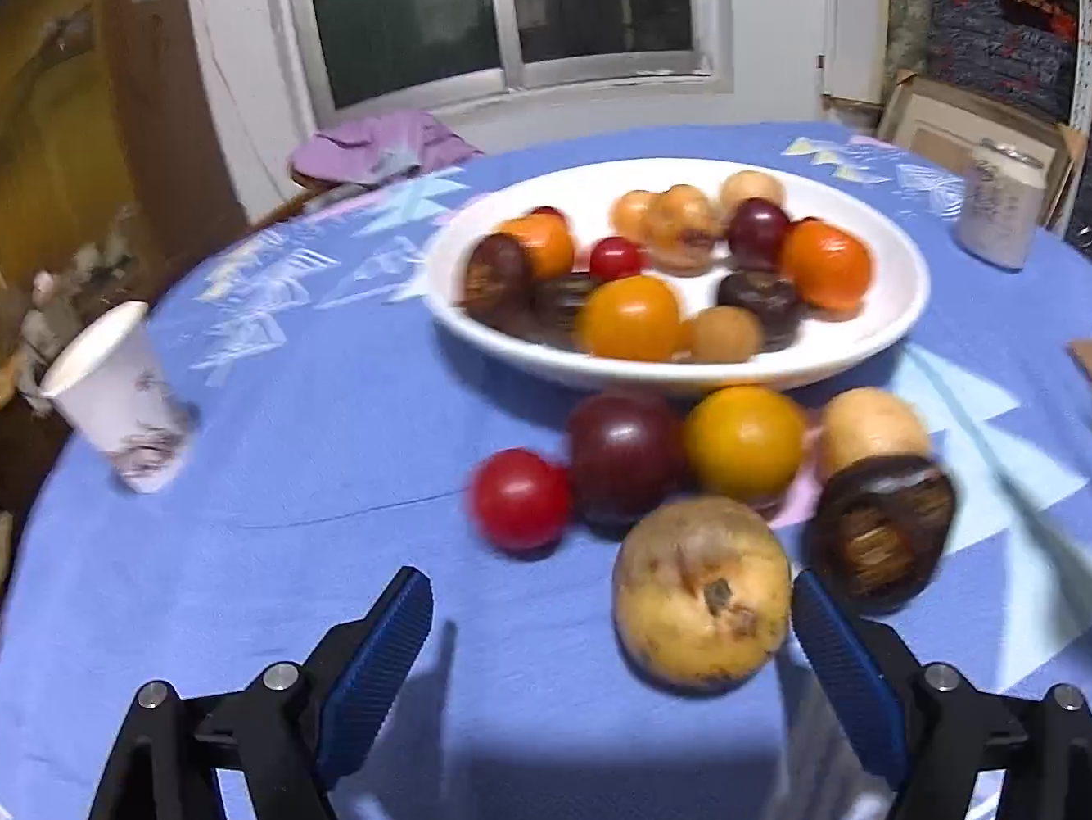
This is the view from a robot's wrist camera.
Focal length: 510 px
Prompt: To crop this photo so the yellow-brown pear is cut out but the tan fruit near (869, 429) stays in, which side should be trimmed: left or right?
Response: Left.

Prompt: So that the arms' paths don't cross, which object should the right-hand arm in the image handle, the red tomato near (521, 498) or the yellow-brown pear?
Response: The yellow-brown pear.

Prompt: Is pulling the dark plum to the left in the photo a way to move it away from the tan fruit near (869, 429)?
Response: Yes.

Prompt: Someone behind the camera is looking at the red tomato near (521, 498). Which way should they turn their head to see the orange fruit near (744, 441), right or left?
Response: Right.

